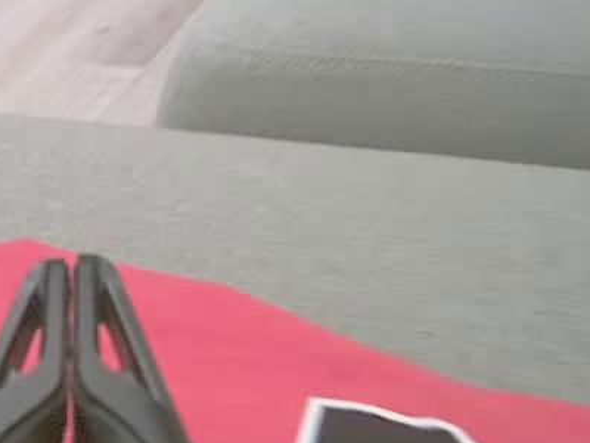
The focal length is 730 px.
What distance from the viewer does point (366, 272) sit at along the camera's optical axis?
27.1 cm

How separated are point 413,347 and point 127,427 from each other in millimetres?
178

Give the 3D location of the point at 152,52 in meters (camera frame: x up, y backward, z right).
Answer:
(0.310, -1.316, -0.252)

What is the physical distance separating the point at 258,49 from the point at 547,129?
0.19 metres

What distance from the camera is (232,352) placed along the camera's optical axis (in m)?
0.19

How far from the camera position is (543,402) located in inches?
7.41

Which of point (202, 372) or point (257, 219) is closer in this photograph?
point (202, 372)

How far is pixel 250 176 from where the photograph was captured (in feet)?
1.09

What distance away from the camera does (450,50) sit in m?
0.52

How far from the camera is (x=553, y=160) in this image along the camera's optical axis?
505mm

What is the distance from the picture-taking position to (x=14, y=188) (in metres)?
0.31

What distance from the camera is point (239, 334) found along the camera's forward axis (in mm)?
194

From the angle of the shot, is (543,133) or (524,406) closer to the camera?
(524,406)

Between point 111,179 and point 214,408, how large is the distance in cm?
17.3

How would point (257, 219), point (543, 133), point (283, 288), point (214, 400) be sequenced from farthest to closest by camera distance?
point (543, 133) → point (257, 219) → point (283, 288) → point (214, 400)

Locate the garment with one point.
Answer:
[241, 371]

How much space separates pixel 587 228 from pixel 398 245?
0.07 m

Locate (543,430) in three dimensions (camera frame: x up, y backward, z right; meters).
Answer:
(-0.046, -0.181, 0.052)
